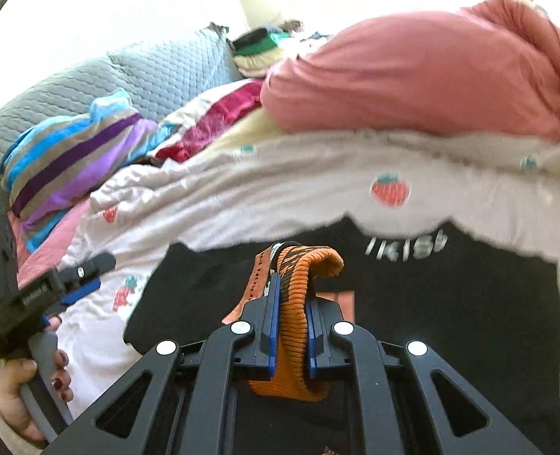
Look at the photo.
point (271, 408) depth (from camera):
152 mm.
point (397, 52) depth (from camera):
284 mm.
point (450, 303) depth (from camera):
168 mm.
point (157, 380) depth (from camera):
51 mm.
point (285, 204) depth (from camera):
354 mm.
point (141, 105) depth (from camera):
861 mm.
